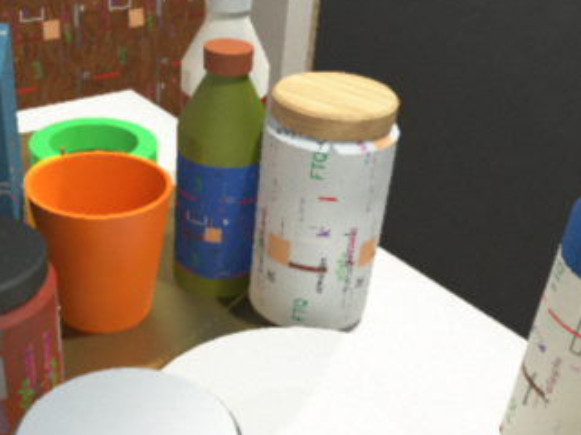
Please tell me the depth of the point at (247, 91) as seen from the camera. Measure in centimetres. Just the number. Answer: 49.4
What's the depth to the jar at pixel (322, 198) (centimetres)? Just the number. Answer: 46.3
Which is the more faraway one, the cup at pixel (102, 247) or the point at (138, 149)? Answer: point at (138, 149)
